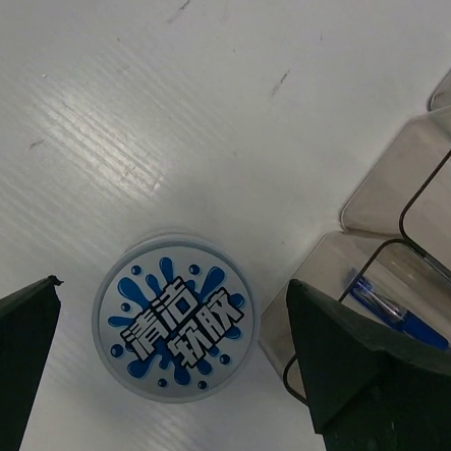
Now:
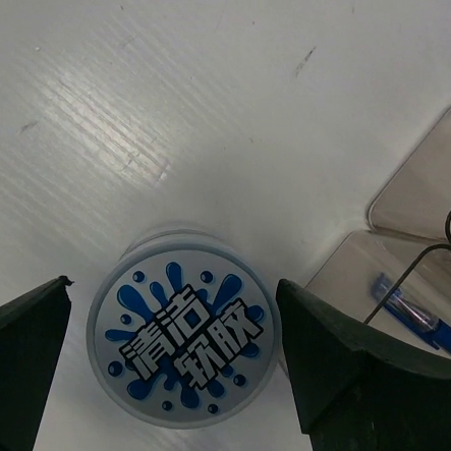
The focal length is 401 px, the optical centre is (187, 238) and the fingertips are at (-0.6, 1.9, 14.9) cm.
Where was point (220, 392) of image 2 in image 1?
[208, 370]
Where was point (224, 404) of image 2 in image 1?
[212, 381]
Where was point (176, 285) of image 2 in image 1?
[169, 276]
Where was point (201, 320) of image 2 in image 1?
[190, 307]
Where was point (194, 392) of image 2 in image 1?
[186, 370]
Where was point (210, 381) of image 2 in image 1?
[199, 360]
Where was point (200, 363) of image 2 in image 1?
[190, 345]
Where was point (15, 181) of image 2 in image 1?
[24, 193]
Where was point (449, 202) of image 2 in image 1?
[405, 202]
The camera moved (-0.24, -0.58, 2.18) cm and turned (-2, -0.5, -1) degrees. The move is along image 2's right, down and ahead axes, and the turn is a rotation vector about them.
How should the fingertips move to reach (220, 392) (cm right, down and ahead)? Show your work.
Same point in image 1: (208, 370)
Lens distortion: small
Without the rotation = (208, 370) rotated by (2, 0.5, 1) degrees = (209, 355)
Disparity in y = 355 − 392 = -37 px
Pixels from centre = 355 − 238 = 117 px
Depth = (focal length × move down − pixels from centre × move ahead) ÷ disparity = (401 × (-0.58) − 117 × 2.18) ÷ (-37) = (-232.58 − 255.06) ÷ (-37) = -487.64 ÷ (-37) = 13.2 cm
Right of the camera = (x − centre x) × depth ÷ focal length = (220 − 187) × 13.2 ÷ 401 = 1.1 cm
Down from the camera = (y − centre y) × depth ÷ focal length = (392 − 238) × 13.2 ÷ 401 = 5.1 cm
From the fingertips = (right, down, depth) − fingertips = (1.1, 5.1, 13.2) − (-0.6, 1.9, 14.9) = (1.7, 3.2, -1.7) cm
Is that point where the fingertips would close? maybe
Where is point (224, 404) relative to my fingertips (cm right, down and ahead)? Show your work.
Same point in image 1: (212, 381)
Lens distortion: small
Without the rotation = (212, 381) rotated by (2, 0.5, 1) degrees = (213, 366)
Disparity in y = 366 − 404 = -38 px
Pixels from centre = 366 − 238 = 128 px
Depth = (focal length × move down − pixels from centre × move ahead) ÷ disparity = (401 × (-0.58) − 128 × 2.18) ÷ (-38) = (-232.58 − 279.04) ÷ (-38) = -511.62 ÷ (-38) = 13.5 cm
Right of the camera = (x − centre x) × depth ÷ focal length = (224 − 187) × 13.5 ÷ 401 = 1.2 cm
Down from the camera = (y − centre y) × depth ÷ focal length = (404 − 238) × 13.5 ÷ 401 = 5.6 cm
From the fingertips = (right, down, depth) − fingertips = (1.2, 5.6, 13.5) − (-0.6, 1.9, 14.9) = (1.8, 3.7, -1.4) cm
Is that point where the fingertips would close? maybe
